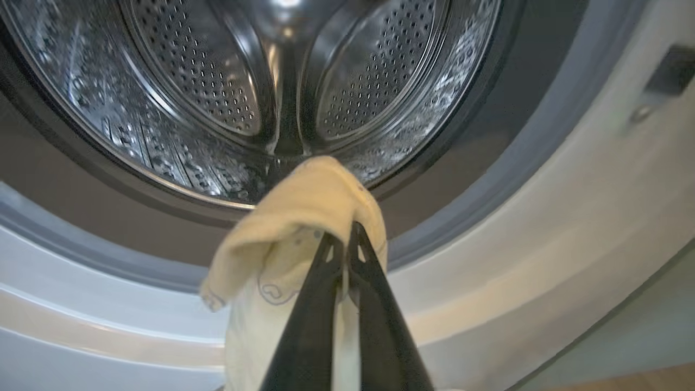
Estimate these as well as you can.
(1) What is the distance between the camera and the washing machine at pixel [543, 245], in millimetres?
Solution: ~159 mm
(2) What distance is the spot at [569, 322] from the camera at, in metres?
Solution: ~0.214 m
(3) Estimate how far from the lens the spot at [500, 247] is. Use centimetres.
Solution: ~16.2 cm
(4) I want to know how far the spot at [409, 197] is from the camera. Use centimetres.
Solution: ~18.2 cm
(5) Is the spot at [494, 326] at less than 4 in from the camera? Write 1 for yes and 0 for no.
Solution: 0
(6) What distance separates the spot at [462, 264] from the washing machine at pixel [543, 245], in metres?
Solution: ~0.049 m
